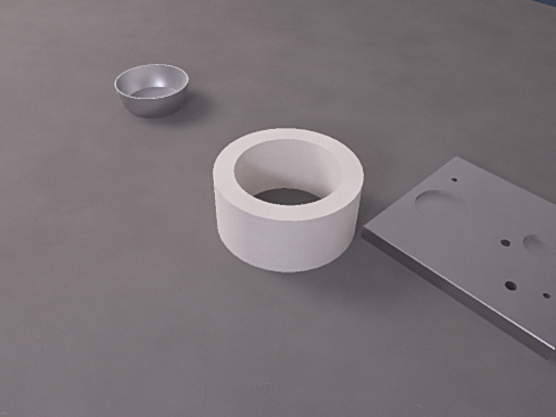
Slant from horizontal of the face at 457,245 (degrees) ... 0°
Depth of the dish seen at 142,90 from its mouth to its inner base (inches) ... 0.9 inches
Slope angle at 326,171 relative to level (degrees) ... 90°
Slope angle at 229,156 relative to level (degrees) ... 1°
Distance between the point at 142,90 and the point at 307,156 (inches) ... 8.8 inches
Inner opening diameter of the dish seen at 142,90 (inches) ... 2.7 inches
